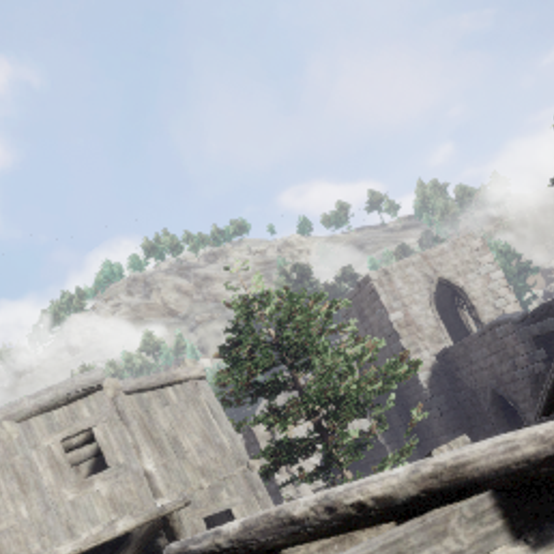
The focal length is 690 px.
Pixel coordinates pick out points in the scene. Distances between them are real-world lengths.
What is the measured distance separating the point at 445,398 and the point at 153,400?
18.4 metres

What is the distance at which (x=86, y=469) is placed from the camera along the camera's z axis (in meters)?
21.5

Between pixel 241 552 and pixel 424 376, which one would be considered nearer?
pixel 241 552

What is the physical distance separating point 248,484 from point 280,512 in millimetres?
9356

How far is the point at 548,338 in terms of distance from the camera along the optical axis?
98.8 feet

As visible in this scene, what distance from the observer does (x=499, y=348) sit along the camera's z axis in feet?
90.8

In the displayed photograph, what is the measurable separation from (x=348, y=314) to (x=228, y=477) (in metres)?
20.6

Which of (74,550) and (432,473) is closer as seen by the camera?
(432,473)

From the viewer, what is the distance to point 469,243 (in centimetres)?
3419

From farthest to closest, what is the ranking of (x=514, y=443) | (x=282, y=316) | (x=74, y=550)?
1. (x=282, y=316)
2. (x=74, y=550)
3. (x=514, y=443)

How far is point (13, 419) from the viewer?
12944mm

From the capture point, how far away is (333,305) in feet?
65.0

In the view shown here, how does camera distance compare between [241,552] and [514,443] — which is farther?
[241,552]

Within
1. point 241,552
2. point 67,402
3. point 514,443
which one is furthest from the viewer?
point 67,402

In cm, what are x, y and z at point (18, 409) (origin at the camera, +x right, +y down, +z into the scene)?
(-525, 269, 1304)

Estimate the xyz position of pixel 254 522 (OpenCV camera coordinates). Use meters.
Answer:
(-0.25, 2.60, 6.94)

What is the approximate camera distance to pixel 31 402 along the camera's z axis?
13.2m

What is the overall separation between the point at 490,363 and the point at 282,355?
39.2ft

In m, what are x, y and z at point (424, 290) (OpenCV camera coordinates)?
(6.36, 0.96, 32.85)

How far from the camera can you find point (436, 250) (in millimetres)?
33744

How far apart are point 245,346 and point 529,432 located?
14.5 meters

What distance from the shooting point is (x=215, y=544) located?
7.22 meters

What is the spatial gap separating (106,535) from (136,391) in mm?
4304
